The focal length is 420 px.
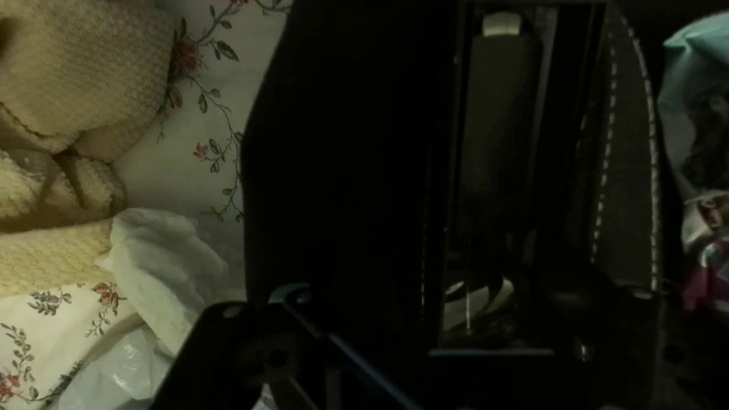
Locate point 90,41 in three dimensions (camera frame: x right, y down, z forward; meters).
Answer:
(-0.134, -0.081, 0.202)

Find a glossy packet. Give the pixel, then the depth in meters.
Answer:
[691,113], 0.176 meters

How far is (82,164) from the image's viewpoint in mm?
251

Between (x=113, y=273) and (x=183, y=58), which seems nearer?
(x=113, y=273)

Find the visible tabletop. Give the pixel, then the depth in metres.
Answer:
(207, 131), 0.265 metres

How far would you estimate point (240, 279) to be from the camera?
0.823ft

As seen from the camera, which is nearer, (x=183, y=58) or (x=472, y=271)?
(x=472, y=271)

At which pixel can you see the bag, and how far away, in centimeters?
(336, 147), 15.1 centimeters

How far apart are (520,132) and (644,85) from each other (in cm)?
4.8

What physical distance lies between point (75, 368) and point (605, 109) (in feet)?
1.218

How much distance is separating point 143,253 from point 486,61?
0.192 metres

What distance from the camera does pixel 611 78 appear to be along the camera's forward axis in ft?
0.493

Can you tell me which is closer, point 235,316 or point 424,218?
point 235,316

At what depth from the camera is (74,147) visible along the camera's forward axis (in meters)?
0.249

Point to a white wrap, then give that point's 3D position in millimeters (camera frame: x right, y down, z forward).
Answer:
(163, 256), at (-108, 26, 221)

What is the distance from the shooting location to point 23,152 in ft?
0.699

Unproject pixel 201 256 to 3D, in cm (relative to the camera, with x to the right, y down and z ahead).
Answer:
(-9.3, 2.7, 23.6)

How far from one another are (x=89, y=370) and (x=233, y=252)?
12.0cm

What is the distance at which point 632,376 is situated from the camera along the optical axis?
79mm

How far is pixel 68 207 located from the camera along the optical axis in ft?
0.766

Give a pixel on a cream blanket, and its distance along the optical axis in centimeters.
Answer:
(97, 74), 21.6 centimeters

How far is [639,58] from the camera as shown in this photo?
157 millimetres
